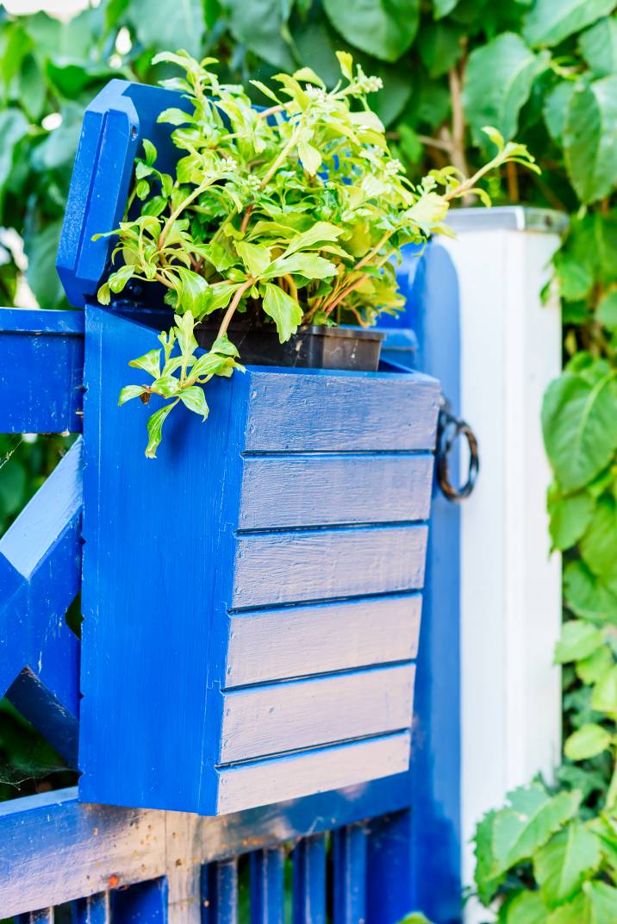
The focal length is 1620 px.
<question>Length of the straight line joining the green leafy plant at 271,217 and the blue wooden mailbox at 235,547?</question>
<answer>32 cm</answer>
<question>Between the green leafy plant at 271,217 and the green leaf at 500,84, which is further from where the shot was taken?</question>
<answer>The green leaf</answer>
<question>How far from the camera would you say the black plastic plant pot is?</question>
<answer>162 cm</answer>
